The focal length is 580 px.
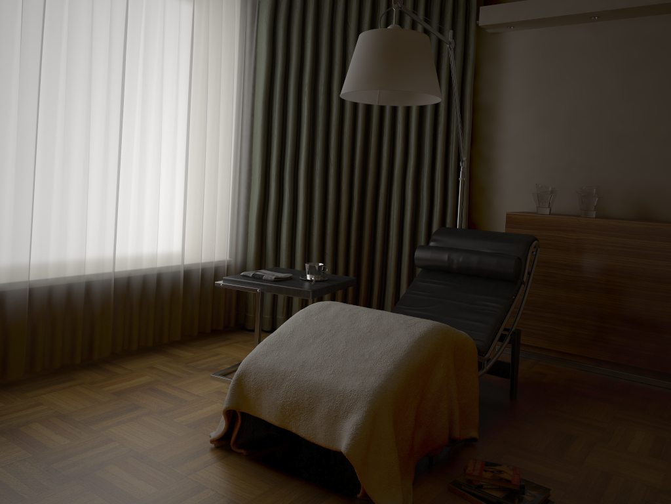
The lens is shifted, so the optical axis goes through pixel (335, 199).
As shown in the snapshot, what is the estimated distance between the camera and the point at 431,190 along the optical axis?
4107mm

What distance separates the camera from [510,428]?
251 centimetres

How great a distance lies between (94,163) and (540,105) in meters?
2.88

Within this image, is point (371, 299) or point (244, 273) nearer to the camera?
point (244, 273)

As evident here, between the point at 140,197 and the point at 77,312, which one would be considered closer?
the point at 77,312

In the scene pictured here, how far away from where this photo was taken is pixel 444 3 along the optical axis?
4.04 meters

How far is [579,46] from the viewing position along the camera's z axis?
3.85 metres

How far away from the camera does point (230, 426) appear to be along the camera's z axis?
2249 mm

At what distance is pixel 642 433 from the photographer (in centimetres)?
254

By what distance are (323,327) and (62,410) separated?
1.20 metres

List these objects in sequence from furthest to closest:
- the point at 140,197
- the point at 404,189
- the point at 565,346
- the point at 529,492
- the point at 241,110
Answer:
the point at 404,189
the point at 241,110
the point at 565,346
the point at 140,197
the point at 529,492

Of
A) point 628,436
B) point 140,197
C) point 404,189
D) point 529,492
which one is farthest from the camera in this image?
point 404,189

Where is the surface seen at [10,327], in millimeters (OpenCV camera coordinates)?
(-1495, 585, 2665)

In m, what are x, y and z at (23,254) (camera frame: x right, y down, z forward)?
(-1.45, 0.25, 2.69)

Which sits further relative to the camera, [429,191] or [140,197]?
[429,191]

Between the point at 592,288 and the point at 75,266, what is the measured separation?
2860 mm

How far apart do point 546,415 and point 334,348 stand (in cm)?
124

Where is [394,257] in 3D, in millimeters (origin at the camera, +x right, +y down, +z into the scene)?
(415, 404, 4053)

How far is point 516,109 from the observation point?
13.4 feet

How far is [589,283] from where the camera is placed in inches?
134

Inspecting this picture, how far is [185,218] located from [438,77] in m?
1.98

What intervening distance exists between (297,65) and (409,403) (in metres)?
2.50

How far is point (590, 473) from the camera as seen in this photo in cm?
215
